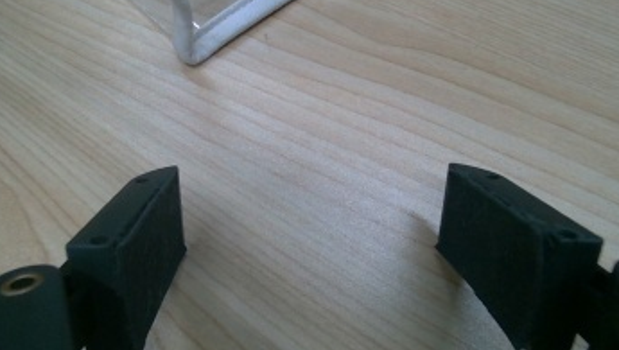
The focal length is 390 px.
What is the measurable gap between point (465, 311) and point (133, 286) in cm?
8.1

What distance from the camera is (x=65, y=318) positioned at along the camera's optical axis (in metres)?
0.046

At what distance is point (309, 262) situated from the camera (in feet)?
0.344

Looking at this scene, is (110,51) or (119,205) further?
(110,51)

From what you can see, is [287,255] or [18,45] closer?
[287,255]

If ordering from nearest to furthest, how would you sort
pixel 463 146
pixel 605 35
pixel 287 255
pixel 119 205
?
pixel 119 205
pixel 287 255
pixel 463 146
pixel 605 35

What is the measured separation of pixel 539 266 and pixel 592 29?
135 millimetres

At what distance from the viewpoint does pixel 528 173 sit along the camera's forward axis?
123 mm

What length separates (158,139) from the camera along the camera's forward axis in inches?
4.71

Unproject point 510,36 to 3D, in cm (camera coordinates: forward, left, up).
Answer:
(15.1, -7.6, 5.2)

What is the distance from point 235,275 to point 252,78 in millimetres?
68

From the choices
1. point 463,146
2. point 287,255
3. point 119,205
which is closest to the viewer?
point 119,205

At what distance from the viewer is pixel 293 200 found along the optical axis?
0.113 meters

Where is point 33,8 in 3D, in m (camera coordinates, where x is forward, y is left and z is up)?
(0.144, 0.110, 0.066)

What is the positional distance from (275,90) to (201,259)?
61mm

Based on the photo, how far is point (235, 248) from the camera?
0.345ft

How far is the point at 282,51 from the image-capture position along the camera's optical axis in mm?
141

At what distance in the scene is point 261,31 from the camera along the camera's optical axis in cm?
14.5

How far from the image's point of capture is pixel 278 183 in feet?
0.378

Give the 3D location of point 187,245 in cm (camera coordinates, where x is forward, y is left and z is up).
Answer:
(10.5, 3.4, -1.9)

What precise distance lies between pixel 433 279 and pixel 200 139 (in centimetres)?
7.9

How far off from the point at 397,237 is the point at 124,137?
0.289ft
